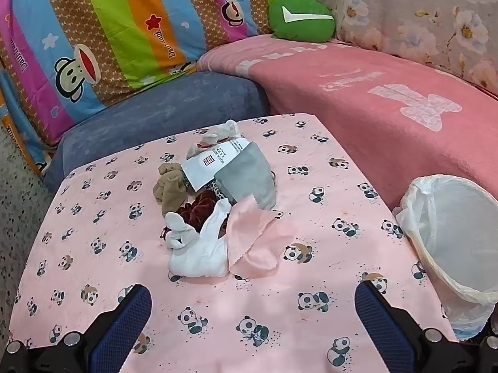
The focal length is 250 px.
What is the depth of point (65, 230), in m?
0.382
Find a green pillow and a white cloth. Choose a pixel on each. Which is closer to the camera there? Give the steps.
Green pillow: at (298, 18), depth ≈ 94.5 cm
White cloth: at (197, 255), depth ≈ 28.6 cm
Compare the depths: 28.6 < 94.5
Closer to the camera: white cloth
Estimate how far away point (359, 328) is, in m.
0.227
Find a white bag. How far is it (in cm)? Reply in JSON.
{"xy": [455, 262], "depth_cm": 39.6}
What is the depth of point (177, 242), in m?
0.292
